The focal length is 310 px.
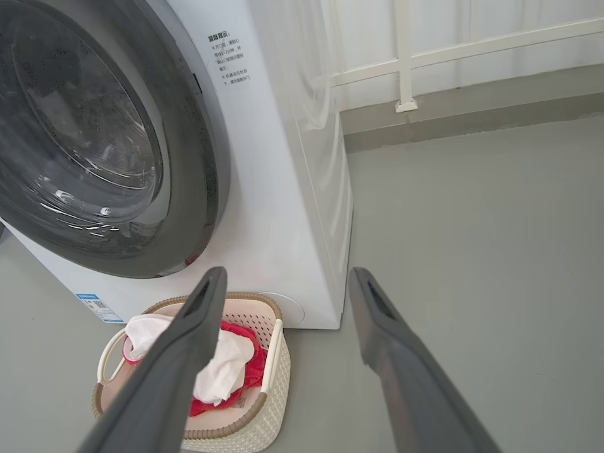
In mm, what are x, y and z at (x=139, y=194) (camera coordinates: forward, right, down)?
(451, -242, -48)

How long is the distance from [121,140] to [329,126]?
35.1 centimetres

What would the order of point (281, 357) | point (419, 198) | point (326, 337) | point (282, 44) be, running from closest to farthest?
point (282, 44) → point (281, 357) → point (326, 337) → point (419, 198)

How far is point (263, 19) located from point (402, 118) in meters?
0.92

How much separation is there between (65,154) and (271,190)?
35.3 cm

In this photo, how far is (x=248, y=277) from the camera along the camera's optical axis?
49.4cm

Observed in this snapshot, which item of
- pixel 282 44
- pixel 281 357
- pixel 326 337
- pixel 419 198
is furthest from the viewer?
pixel 419 198

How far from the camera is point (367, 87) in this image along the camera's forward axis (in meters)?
1.23

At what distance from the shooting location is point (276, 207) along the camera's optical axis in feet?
1.31

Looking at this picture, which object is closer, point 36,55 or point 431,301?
point 36,55

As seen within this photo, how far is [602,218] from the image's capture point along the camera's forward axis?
0.64 m

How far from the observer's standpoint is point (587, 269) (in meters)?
0.56

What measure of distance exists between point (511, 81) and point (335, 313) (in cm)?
110.8

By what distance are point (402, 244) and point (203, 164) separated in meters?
0.53

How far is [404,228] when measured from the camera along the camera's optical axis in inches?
30.09

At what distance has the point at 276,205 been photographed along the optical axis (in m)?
0.40

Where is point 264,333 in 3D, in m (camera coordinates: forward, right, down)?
(0.524, -0.065, 0.187)

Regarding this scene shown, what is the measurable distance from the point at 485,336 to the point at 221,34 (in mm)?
552

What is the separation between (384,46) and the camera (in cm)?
112.9

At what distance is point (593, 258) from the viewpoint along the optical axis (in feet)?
1.88

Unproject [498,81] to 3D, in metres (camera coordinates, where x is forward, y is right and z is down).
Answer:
(1.169, 0.688, -0.507)

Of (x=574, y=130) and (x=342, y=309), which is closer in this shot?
(x=342, y=309)

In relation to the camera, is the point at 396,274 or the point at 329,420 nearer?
the point at 329,420
